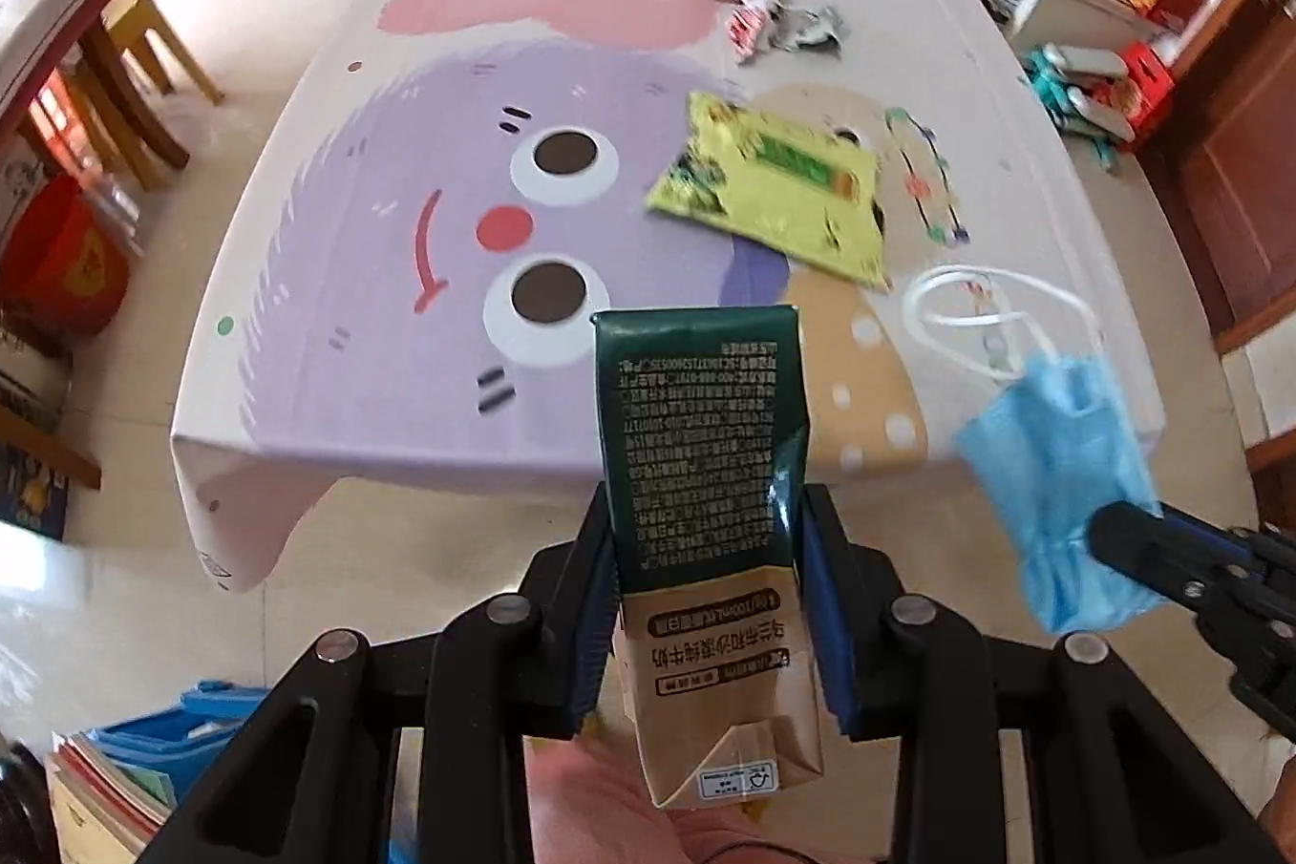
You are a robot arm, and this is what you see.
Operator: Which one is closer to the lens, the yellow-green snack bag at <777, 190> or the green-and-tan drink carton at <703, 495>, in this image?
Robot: the green-and-tan drink carton
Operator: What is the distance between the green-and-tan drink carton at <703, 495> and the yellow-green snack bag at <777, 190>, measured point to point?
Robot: 26.7 cm
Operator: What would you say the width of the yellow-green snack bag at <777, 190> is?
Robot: 12.9 cm
